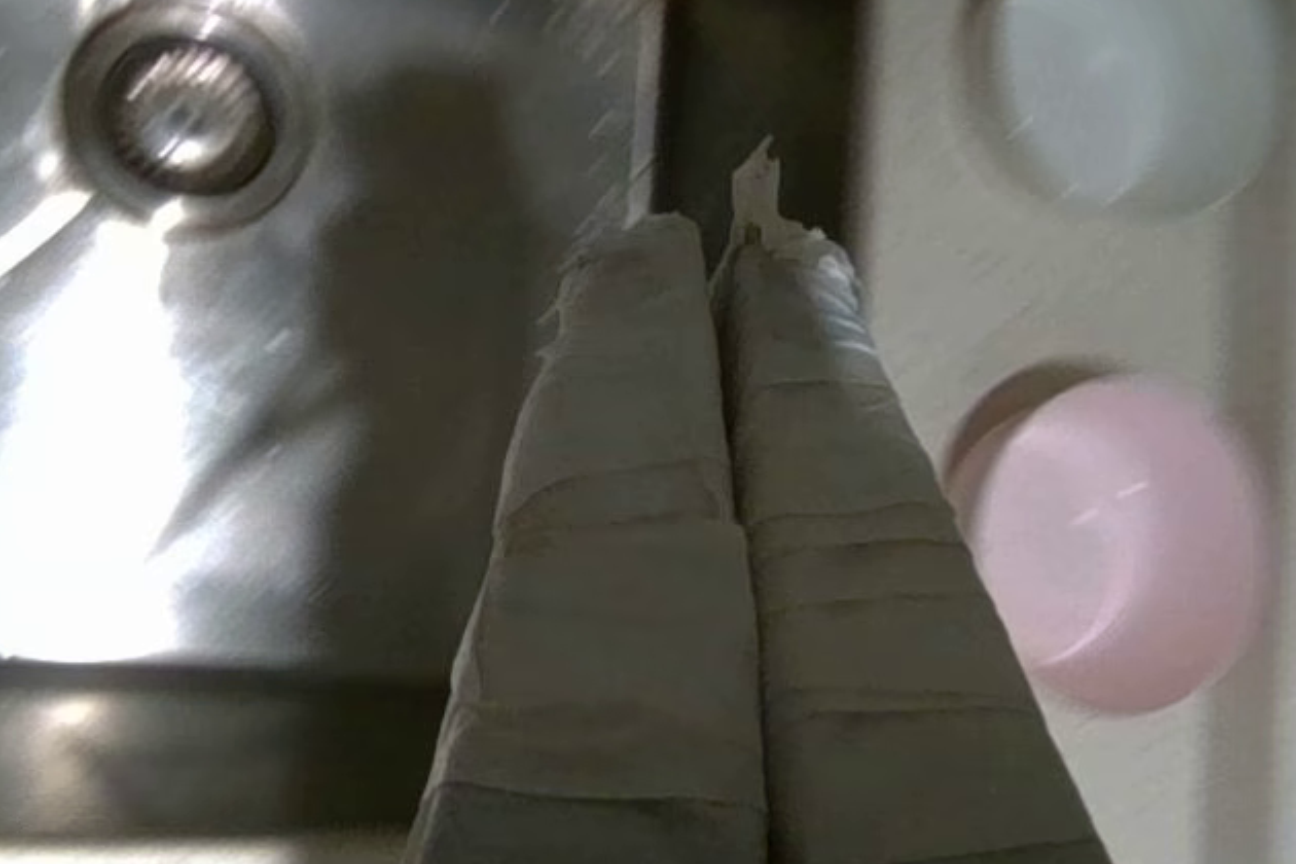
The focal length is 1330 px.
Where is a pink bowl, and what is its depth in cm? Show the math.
Position in the image: (1116, 540)
Opposite edges: (1058, 383), (1194, 694)
Size in pixels = √((1194 − 1058)² + (694 − 383)²) = 339 px
Physical size ≈ 12.5 cm
Distance from the camera = focal length × physical size / size in pixels = 1330 × 12.5 / 339 = 49.0 cm
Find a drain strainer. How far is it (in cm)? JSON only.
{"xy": [184, 105], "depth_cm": 63.7}
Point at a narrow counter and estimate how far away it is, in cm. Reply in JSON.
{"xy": [914, 280], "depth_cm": 48.1}
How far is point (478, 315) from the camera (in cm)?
65.8
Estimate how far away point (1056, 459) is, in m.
0.487
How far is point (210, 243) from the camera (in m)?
0.637
